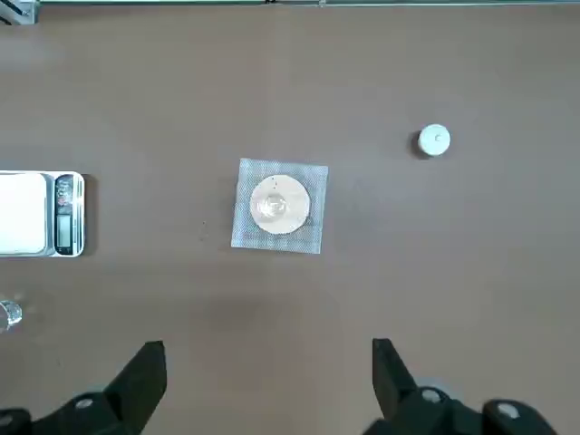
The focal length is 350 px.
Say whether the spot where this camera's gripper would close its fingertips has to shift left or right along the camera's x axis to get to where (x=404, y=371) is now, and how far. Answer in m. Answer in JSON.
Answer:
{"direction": "right", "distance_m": 0.045}

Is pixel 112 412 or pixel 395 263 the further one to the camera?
pixel 395 263

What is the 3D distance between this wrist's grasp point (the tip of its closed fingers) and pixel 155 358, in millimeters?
50

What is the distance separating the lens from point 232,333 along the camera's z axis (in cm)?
62.4

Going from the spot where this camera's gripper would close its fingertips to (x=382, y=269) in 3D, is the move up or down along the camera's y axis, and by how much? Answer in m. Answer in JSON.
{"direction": "down", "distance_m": 0.035}

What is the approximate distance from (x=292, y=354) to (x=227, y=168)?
35.1 centimetres

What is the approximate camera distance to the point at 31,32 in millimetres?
623

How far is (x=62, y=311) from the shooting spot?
62.6 cm

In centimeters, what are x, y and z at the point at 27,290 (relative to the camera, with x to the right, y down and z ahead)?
(-47.4, 12.9, 62.6)

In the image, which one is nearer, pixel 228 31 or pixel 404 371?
pixel 404 371

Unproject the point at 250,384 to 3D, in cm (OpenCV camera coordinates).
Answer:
(-7.3, 29.6, 62.5)

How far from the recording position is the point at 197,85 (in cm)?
62.1

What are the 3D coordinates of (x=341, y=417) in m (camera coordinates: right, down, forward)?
(0.089, 0.355, 0.623)

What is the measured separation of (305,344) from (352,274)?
0.150 metres

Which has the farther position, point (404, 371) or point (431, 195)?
point (431, 195)

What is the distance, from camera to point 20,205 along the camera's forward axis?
1.935 ft

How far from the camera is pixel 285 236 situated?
494 mm

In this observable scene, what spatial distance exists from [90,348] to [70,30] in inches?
22.50

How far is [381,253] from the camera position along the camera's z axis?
0.621 metres

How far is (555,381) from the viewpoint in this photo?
2.032 feet

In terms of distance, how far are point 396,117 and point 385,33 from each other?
0.491 feet

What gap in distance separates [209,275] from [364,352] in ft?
1.012

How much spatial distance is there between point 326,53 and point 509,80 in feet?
1.076

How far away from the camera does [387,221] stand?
2.036 feet

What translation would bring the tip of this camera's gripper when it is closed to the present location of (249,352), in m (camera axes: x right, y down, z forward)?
(-0.066, 0.184, 0.469)
